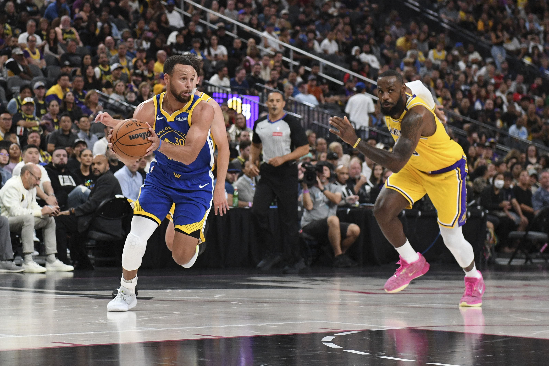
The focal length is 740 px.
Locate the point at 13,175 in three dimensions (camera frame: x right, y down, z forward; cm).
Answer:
(-354, -11, 1007)

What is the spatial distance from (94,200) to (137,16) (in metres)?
8.47

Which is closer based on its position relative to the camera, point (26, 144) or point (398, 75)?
point (398, 75)

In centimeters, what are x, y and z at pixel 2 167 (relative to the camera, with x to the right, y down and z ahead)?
(-383, -22, 1045)

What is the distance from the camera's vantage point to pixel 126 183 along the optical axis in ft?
35.1

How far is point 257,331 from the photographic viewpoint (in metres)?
4.63

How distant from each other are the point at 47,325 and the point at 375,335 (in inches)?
81.2

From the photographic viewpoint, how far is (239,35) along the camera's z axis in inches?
747

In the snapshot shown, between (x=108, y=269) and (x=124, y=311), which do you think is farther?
(x=108, y=269)

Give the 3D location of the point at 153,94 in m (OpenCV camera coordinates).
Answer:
(-2.33, -1.72, 14.34)

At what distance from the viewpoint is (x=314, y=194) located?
38.0ft

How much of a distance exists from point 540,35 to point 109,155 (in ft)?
60.8

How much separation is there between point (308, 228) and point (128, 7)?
8082 millimetres

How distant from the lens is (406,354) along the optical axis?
385 cm

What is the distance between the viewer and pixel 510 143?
2006 cm

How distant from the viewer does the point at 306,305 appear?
20.5ft

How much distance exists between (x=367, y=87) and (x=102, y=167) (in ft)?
35.6

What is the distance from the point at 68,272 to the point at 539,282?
19.4 ft

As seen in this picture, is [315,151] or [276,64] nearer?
[315,151]

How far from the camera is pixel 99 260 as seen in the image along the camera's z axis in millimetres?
10398

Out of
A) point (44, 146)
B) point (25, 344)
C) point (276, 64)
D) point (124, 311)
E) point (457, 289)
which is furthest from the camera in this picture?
point (276, 64)

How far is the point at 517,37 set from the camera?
2431 centimetres

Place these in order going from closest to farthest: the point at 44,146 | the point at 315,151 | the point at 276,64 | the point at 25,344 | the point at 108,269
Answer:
the point at 25,344
the point at 108,269
the point at 44,146
the point at 315,151
the point at 276,64
